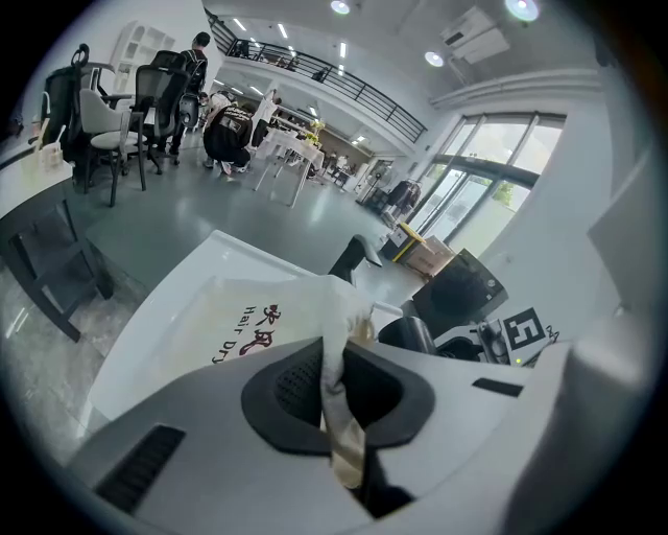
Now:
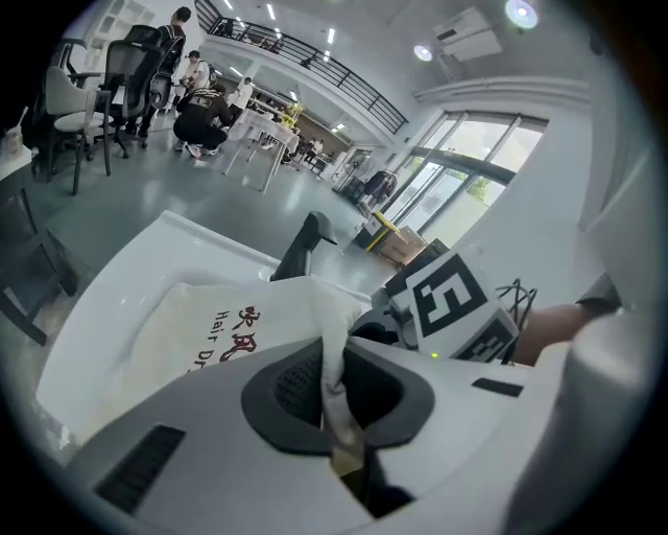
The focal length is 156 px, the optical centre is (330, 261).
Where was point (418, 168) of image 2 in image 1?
[441, 176]
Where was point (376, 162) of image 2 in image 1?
[398, 172]
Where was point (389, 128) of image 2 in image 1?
[409, 137]
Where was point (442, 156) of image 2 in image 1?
[464, 162]
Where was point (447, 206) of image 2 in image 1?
[473, 214]
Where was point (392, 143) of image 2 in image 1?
[413, 152]
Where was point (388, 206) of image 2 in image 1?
[413, 216]
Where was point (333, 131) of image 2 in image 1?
[354, 143]
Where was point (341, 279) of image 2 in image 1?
[368, 289]
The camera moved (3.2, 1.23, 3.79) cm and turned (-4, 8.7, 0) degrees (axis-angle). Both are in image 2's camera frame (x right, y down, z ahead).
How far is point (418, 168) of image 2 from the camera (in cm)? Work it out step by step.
Match in image 1: (441, 176)
Lens distortion: too large to triangulate
Depth by eye ≈ 348.3 cm
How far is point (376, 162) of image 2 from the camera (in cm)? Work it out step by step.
Match in image 1: (398, 172)
Lens distortion: too large to triangulate
Depth by eye ≈ 490.6 cm
